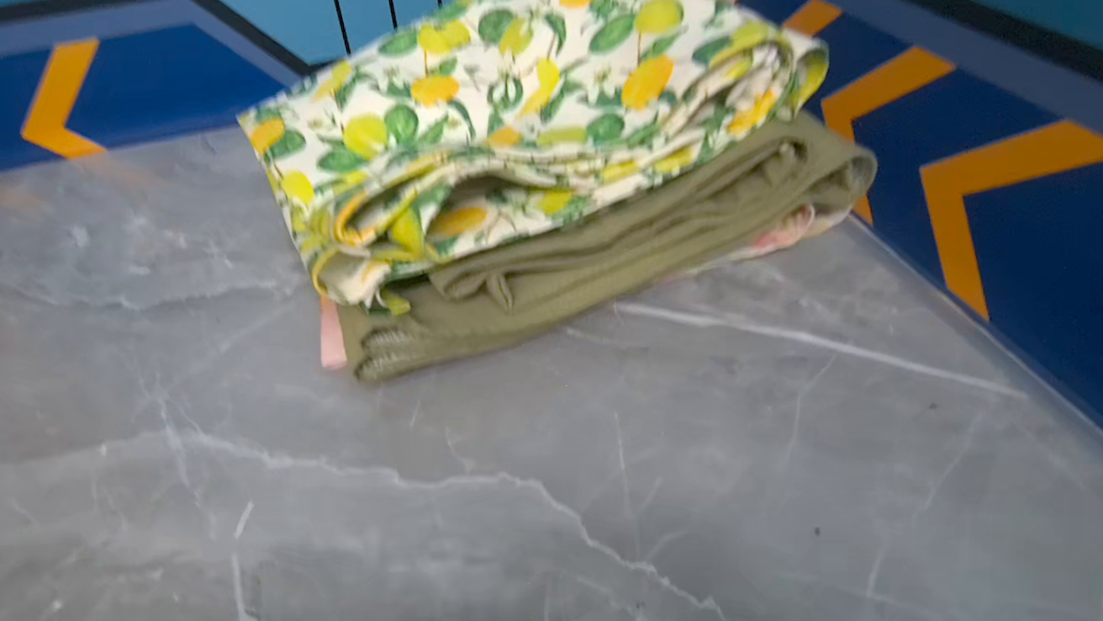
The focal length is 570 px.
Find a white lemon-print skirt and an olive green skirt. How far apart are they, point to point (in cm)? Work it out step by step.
White lemon-print skirt: at (530, 98), depth ≈ 26.3 cm
Olive green skirt: at (598, 255), depth ≈ 22.8 cm
Offset across the image ≈ 7.8 cm
Depth offset = 26.3 − 22.8 = 3.5 cm
Straight-line distance = √(offset across the image² + depth offset²) = √(7.8² + 3.5²) = 8.5 cm
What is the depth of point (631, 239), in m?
0.228
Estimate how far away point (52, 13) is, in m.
0.361
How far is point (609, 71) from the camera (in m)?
0.247
